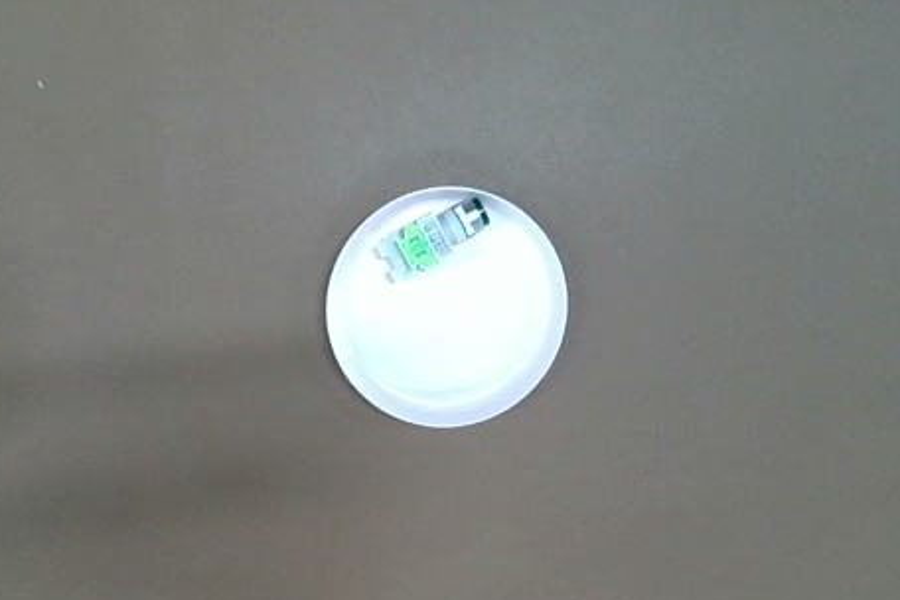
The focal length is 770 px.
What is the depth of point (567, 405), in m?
0.615
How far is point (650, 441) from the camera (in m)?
0.620
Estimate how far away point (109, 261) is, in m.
0.595
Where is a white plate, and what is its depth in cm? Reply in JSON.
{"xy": [445, 346], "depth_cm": 60.5}
